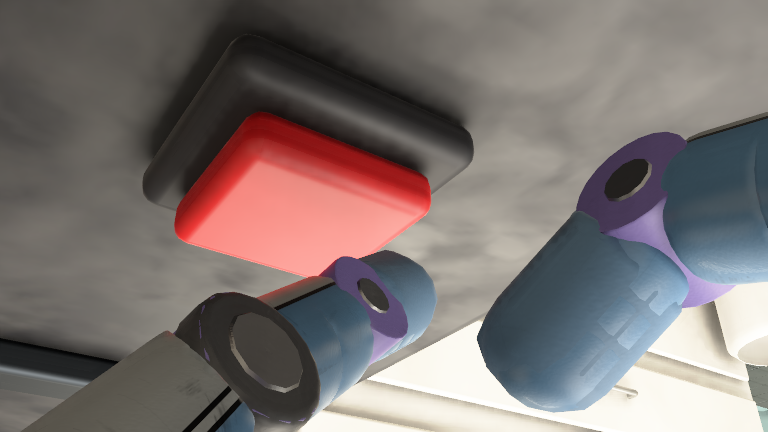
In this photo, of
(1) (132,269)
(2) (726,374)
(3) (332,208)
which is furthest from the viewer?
(2) (726,374)

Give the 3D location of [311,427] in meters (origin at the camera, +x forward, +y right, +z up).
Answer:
(1.334, -0.132, -0.386)

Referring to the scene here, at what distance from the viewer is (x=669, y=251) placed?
4.13 inches

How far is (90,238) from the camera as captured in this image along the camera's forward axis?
0.838 feet

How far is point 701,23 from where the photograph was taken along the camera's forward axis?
0.558 ft

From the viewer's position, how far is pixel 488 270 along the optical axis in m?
0.275

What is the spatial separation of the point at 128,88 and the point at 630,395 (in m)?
1.868

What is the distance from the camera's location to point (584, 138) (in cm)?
20.7

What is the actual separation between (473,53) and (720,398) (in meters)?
2.228

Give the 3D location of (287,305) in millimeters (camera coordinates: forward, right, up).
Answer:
(116, -15, -14)

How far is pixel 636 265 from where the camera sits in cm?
10.4

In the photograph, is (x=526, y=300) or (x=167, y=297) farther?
(x=167, y=297)

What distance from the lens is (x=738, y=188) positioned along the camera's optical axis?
0.302ft

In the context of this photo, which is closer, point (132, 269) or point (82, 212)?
point (82, 212)

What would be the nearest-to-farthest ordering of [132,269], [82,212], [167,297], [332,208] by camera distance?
[332,208]
[82,212]
[132,269]
[167,297]

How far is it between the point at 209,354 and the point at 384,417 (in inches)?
56.11

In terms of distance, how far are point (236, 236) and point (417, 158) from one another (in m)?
0.054

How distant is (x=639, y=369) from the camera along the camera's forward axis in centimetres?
195.8

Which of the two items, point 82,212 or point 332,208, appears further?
point 82,212

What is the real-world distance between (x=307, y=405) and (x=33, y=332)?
0.892ft

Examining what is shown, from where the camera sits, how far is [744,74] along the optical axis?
18.5cm

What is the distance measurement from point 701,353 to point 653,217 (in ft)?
7.490

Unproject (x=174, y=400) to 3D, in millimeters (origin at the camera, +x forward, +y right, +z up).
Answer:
(82, -23, -21)
